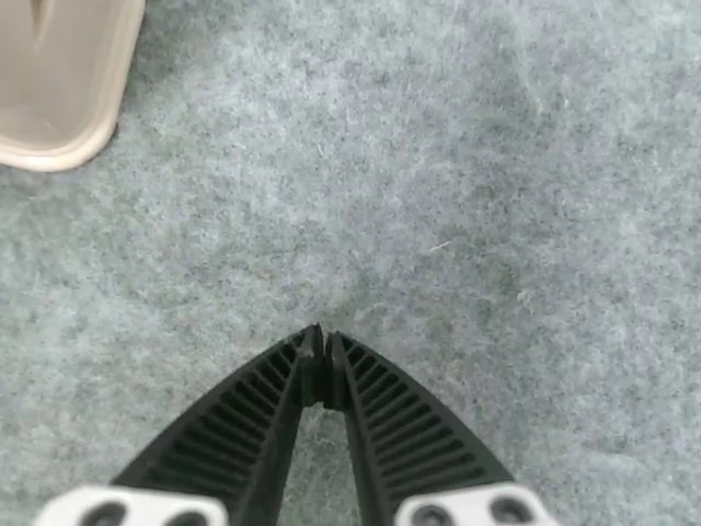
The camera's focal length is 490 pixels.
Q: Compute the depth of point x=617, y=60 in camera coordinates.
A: 17.7 centimetres
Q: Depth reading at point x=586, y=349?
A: 16.3 centimetres
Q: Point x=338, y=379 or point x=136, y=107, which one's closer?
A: Point x=338, y=379
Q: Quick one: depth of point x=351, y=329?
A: 15.0 centimetres
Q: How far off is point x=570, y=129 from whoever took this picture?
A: 17.2 centimetres
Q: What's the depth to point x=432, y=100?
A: 16.5 centimetres
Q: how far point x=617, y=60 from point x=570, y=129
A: 3.3 centimetres
